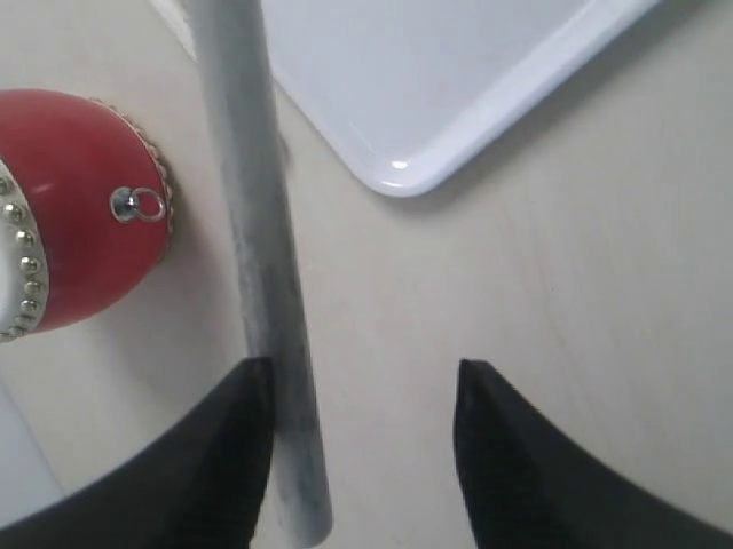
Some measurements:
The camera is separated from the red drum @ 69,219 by 27.5cm.
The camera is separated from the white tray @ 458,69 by 25.0cm.
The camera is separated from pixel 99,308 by 31.9cm.
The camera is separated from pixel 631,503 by 6.9cm.
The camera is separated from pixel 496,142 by 25.7cm.
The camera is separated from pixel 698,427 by 26.6cm.
